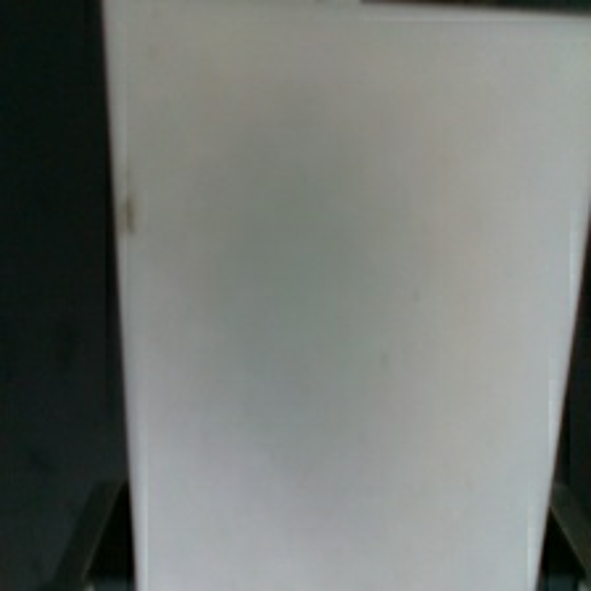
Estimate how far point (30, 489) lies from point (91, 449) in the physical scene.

approximately 0.037 m

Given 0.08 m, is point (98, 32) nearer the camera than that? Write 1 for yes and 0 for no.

0

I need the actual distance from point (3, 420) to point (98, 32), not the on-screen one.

approximately 0.131 m

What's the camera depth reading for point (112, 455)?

approximately 0.239 m

